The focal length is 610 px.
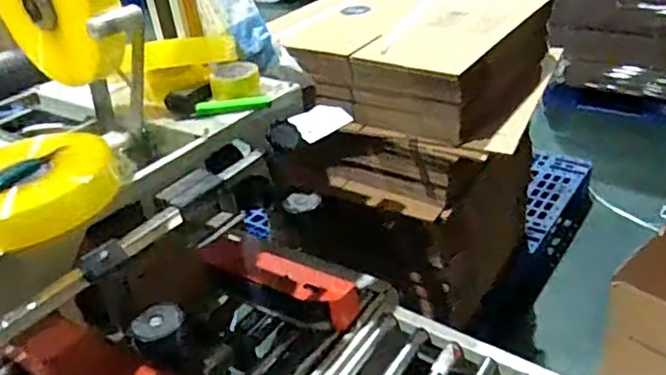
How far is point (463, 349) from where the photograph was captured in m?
1.19

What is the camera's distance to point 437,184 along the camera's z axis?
1.30m

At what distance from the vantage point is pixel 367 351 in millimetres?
1218

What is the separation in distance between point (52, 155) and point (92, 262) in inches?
7.50

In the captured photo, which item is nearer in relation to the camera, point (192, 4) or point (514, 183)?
point (192, 4)

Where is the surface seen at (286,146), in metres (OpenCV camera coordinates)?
(-0.077, -0.068, 1.024)

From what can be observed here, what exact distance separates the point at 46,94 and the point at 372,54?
678 mm

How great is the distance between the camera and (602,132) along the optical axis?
270.5 centimetres

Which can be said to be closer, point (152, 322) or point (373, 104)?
point (152, 322)

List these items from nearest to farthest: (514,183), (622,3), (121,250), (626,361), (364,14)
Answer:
(626,361) → (121,250) → (364,14) → (514,183) → (622,3)

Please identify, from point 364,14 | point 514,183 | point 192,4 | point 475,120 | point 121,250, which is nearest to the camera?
point 121,250

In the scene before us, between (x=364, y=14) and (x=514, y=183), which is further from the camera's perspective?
(x=514, y=183)

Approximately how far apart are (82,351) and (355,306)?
1.720ft

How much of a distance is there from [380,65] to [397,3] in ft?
1.22

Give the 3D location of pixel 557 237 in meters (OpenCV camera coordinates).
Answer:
(0.764, 0.171, 2.017)

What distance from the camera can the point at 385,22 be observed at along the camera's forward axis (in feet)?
4.70

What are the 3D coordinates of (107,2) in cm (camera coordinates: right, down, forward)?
(-31.6, -26.2, 87.4)

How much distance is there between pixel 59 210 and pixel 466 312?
38.43 inches

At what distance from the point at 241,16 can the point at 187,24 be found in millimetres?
136

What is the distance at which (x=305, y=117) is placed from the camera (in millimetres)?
1193

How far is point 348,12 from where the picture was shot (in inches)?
59.29

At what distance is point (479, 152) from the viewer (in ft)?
3.89

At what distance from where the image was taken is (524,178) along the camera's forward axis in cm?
195.7
